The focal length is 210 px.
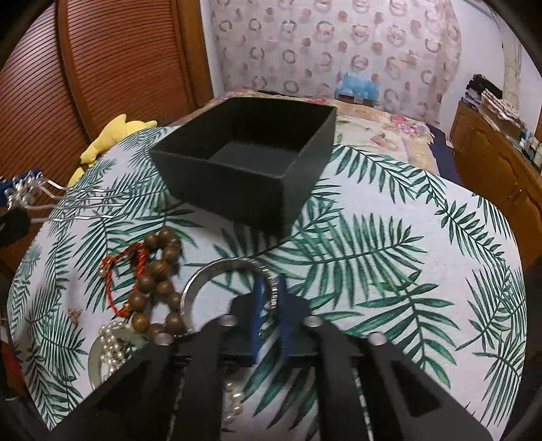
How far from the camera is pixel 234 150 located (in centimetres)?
22.9

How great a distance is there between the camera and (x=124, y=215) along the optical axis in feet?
0.604

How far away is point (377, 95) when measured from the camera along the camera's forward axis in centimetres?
137.7

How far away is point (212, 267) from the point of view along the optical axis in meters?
0.136

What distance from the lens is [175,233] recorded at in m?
0.163

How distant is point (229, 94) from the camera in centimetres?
118.6

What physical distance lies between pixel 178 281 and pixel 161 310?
0.025 meters

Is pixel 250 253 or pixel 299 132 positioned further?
pixel 299 132

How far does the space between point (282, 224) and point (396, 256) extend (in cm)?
8.9

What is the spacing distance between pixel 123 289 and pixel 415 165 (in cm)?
93.9

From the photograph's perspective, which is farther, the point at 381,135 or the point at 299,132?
the point at 381,135

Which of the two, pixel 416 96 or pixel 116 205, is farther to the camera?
pixel 416 96

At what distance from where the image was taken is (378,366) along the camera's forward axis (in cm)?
5.2

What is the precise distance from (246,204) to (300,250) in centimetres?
4.9

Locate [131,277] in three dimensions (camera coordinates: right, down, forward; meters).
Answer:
(-0.113, 0.039, 0.140)

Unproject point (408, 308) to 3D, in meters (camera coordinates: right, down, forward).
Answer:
(0.091, 0.052, 0.109)

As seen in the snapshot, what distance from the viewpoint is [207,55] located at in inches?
61.72
